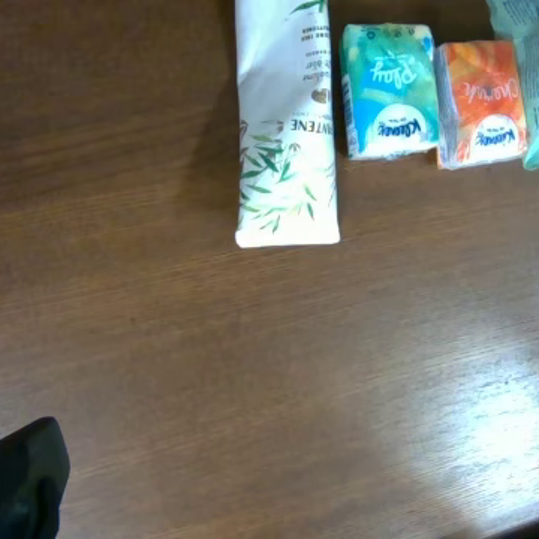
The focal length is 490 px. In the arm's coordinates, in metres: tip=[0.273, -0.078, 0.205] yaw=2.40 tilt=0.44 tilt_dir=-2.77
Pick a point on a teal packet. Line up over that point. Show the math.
Teal packet: at (390, 95)
Where the gripper would land: (238, 300)
Offset right in the picture ≈ 0.085 m
Offset up in the picture ≈ 0.123 m
Picture right, in the arm's axes = (cos(yaw), sin(yaw)) = (cos(2.40), sin(2.40)) = (-0.737, 0.675)
Picture up, in the arm's axes = (-sin(yaw), cos(yaw)) = (-0.675, -0.737)
Move = offset right * picture right + offset up * picture up = 0.085 * (-0.737, 0.675) + 0.123 * (-0.675, -0.737) = (-0.146, -0.033) m
Target = tip + move = (0.273, -0.078) + (-0.146, -0.033) = (0.127, -0.111) m
Length of the move = sqrt((-0.146)^2 + (-0.033)^2) = 0.150 m
Already lined up (within 0.02 m)? 0.150 >= 0.02, so no
